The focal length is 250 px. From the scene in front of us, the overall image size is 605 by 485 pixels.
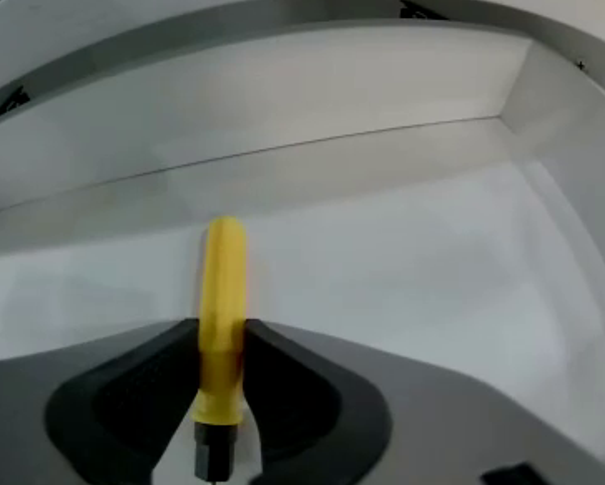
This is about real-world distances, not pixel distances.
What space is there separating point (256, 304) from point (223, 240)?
3.6 centimetres

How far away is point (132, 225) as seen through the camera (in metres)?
0.132

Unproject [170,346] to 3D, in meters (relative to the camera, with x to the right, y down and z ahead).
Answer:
(-0.044, 0.039, 0.079)

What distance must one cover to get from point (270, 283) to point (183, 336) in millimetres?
51

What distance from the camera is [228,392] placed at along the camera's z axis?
0.106m

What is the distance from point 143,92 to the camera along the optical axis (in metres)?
0.099

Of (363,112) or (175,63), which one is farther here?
(363,112)

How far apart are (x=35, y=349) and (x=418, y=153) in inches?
11.08

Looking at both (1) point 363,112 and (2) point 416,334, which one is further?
(1) point 363,112

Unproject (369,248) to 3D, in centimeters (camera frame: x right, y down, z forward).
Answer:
(3.7, 0.3, 14.3)

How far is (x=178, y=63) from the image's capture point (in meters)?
0.093

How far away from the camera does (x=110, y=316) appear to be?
10.8 centimetres

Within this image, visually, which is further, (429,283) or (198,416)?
(429,283)

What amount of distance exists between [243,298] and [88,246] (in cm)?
10.9

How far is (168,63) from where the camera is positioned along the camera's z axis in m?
0.091

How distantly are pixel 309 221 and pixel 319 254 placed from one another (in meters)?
0.021

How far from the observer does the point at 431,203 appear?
0.527 feet

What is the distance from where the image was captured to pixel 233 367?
106mm

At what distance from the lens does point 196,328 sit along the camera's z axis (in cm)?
9.9

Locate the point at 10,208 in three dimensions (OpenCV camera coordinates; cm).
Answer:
(-24.5, -2.0, 12.1)

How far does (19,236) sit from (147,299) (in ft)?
0.446
